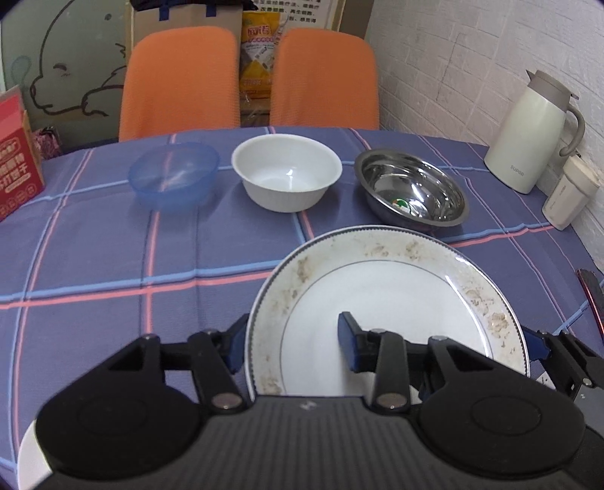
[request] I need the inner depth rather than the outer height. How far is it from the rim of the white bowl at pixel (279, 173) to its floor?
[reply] Approx. 1.7in.
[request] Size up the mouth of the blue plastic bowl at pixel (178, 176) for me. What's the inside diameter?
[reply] Approx. 3.6in.
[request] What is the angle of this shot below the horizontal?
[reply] Approx. 48°.
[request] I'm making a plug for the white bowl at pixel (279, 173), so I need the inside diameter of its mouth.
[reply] Approx. 4.1in.
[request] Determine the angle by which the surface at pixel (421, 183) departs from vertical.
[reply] Approx. 54°.
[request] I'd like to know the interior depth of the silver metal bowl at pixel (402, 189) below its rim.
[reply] Approx. 1.3in.
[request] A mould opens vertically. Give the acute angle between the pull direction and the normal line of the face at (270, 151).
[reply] Approx. 59°.
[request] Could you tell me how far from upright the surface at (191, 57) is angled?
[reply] Approx. 21°.
